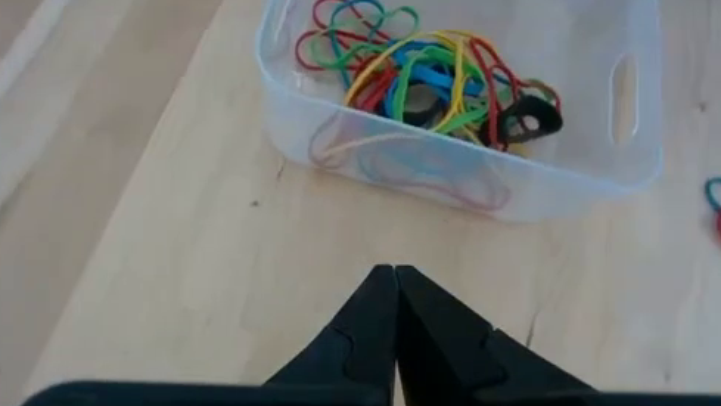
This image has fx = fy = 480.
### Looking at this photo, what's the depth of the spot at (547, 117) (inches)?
Around 11.4 inches.

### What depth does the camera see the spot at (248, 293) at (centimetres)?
Around 24.4 centimetres.

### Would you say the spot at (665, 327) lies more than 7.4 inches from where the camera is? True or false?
True

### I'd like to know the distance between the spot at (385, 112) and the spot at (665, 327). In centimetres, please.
Best guess: 21.1 centimetres.

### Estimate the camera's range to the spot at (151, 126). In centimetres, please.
It's 26.1 centimetres away.

